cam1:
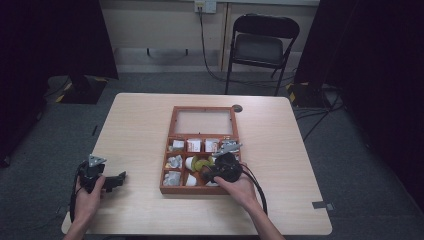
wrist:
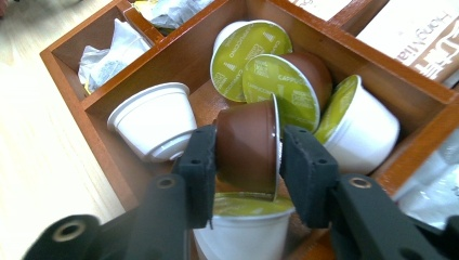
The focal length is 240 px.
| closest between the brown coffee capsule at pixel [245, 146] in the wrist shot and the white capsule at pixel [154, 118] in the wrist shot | The brown coffee capsule |
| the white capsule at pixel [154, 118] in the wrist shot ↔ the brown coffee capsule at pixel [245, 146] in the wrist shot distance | 6.0 cm |
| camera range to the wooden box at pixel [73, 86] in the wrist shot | 14.2 cm |
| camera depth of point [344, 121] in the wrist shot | 9.8 cm |
